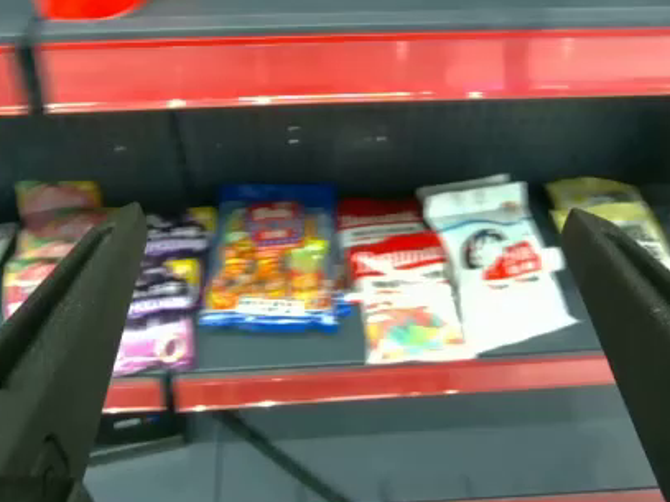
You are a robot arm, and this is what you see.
Q1. What's the depth of point 606,326 in this frame? Say it as you would aloud.
A1. eleven centimetres

Q2. point 22,92 further from lens than point 483,321
Write 1 for yes and 0 for no.
A2. 0

Q3. Point 209,333 is less than 32 centimetres from camera, true? Write 1 for yes and 0 for no.
A3. 0

Q4. Looking at this photo, would you say point 493,489 is nearer to the camera than point 371,264? Write 1 for yes and 0 for no.
A4. 0

Q5. Is the camera more than 130 centimetres away from point 570,321? Write 1 for yes and 0 for no.
A5. 0

